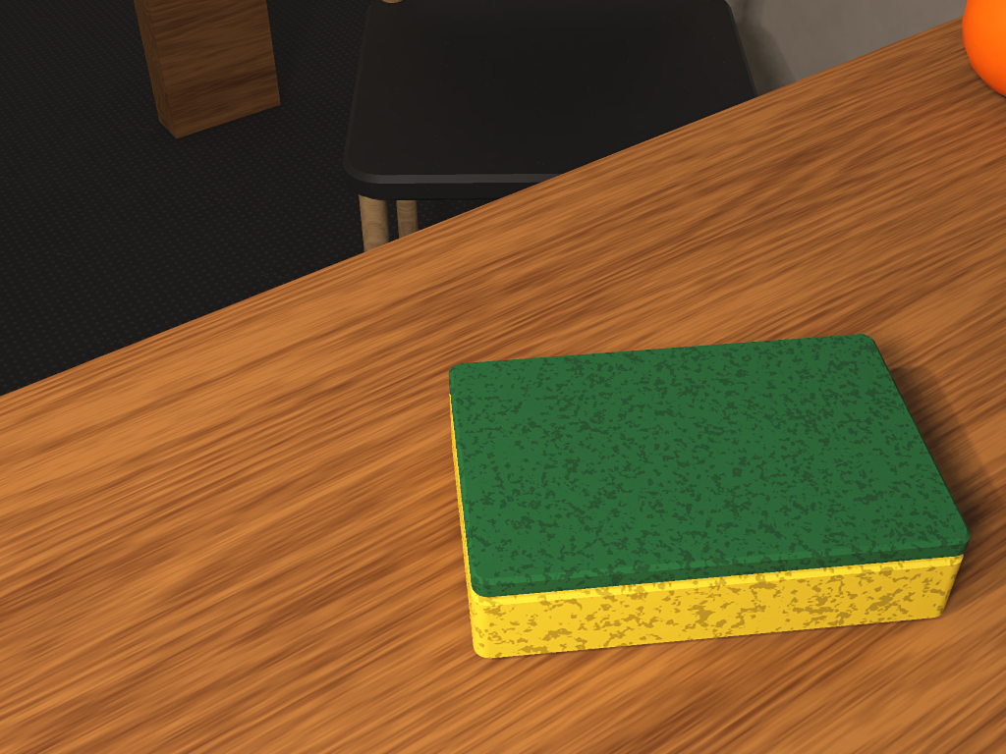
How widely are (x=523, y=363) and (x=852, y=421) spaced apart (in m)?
0.082

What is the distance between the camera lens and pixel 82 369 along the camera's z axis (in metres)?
0.366

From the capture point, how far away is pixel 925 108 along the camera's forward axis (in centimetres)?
47.3

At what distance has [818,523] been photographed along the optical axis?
0.925 feet

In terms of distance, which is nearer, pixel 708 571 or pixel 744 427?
pixel 708 571

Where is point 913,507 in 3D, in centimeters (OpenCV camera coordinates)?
(9.2, 2.9, 28.6)

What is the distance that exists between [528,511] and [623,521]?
0.070ft

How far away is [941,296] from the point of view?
1.275 feet

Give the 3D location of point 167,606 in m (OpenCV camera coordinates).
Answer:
(-0.080, 0.055, 0.302)

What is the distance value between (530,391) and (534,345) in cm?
5.9

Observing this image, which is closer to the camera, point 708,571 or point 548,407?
point 708,571

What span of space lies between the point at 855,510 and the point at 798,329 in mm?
103

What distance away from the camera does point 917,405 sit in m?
0.353

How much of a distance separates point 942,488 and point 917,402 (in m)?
0.068

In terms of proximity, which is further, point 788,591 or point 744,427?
point 744,427

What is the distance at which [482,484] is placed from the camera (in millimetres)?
292

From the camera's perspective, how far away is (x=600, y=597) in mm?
278

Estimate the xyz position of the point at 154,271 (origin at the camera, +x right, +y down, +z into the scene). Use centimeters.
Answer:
(-52.1, -15.8, 189.9)

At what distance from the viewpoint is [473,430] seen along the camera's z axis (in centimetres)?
30.5

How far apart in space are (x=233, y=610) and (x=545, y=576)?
0.262 feet

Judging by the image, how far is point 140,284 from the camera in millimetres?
1876
